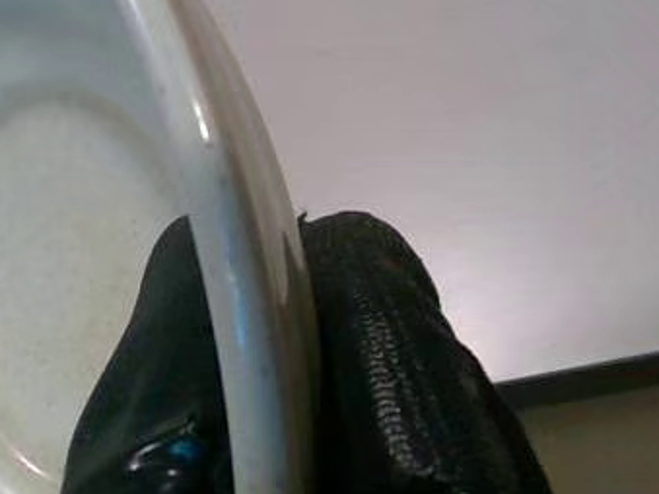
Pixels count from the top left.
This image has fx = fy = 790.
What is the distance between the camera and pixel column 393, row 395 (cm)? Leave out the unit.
6.4
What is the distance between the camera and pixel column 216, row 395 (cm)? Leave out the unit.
6.4
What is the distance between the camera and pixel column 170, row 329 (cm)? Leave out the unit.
6.8
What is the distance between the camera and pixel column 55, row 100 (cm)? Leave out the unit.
12.0
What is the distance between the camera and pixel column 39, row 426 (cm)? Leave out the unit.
14.6
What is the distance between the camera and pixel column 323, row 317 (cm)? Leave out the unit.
7.3
